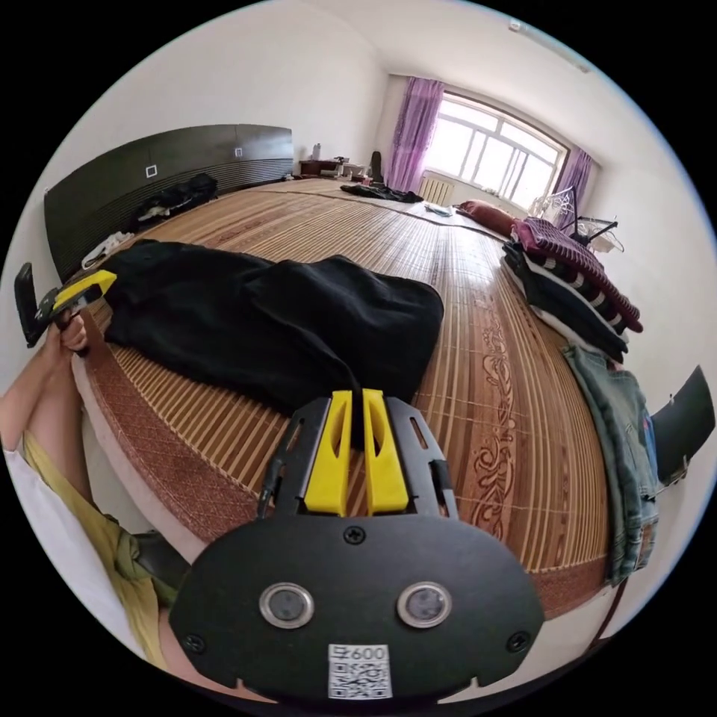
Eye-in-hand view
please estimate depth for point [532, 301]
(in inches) Roughly 15.1 inches.
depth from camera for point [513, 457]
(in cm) Roughly 16.2 centimeters.
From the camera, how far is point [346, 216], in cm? Roughly 59.7 centimeters.
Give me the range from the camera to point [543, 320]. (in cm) Roughly 36.1 centimeters.
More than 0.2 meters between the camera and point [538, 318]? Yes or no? Yes.
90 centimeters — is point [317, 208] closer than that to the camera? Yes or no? Yes.
